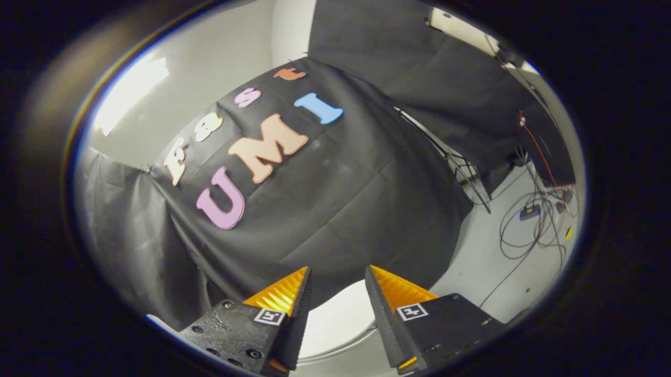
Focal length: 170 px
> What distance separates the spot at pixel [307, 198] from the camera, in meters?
0.707 m
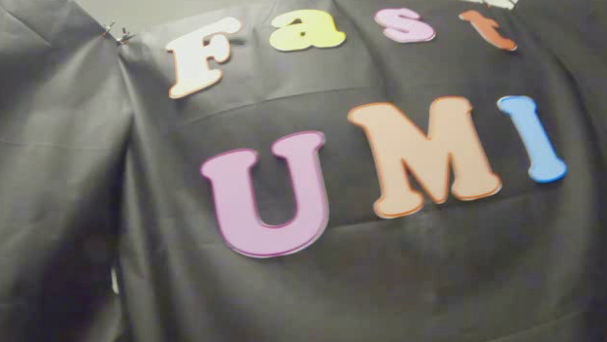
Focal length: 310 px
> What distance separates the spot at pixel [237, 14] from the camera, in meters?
1.129 m
